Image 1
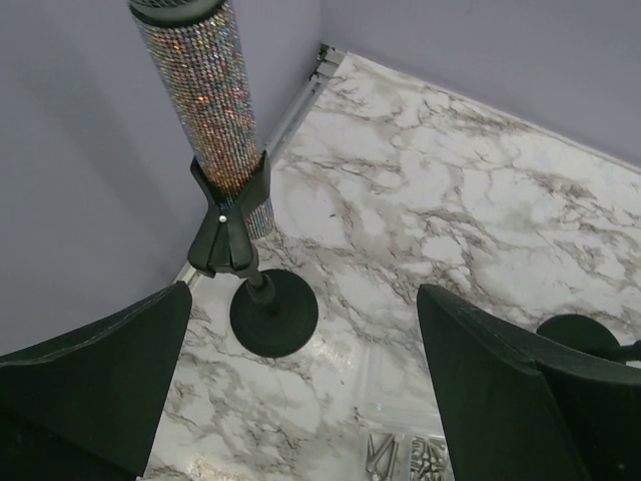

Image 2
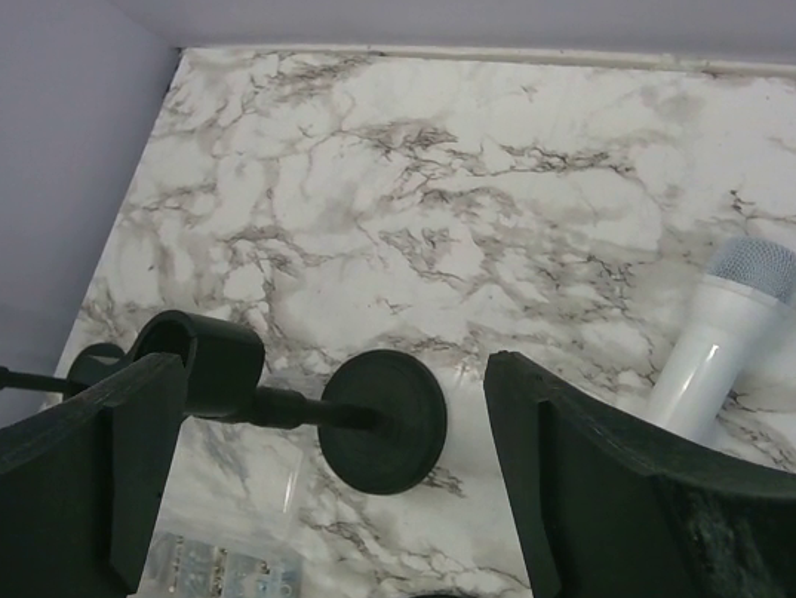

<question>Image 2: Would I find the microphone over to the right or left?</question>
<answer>right</answer>
